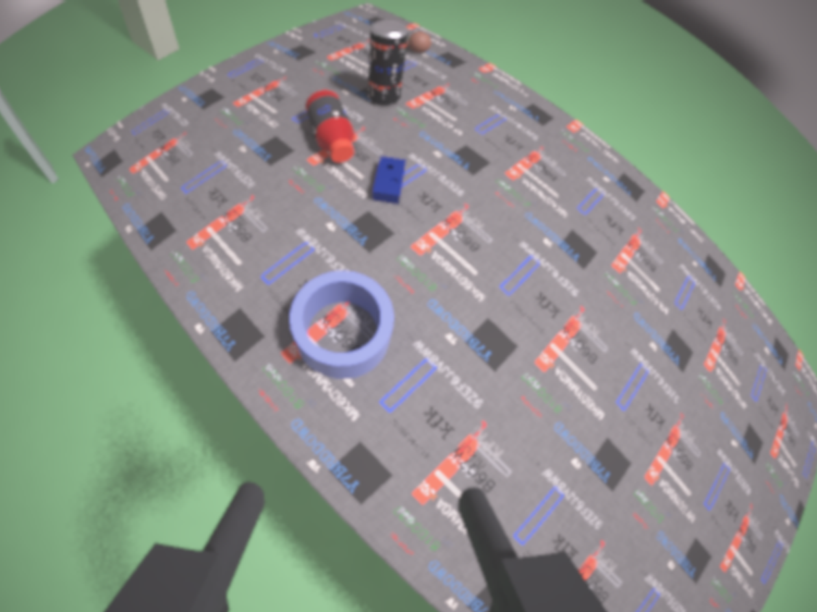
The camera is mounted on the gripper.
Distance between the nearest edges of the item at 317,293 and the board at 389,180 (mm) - 135 mm
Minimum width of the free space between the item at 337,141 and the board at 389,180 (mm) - 35 mm
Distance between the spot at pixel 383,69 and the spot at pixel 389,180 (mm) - 185 mm
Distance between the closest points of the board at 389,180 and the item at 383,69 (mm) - 131 mm
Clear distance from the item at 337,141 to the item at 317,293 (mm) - 187 mm
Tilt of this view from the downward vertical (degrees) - 26 degrees
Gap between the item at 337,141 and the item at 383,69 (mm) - 56 mm
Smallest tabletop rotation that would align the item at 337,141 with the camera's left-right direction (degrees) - 70 degrees
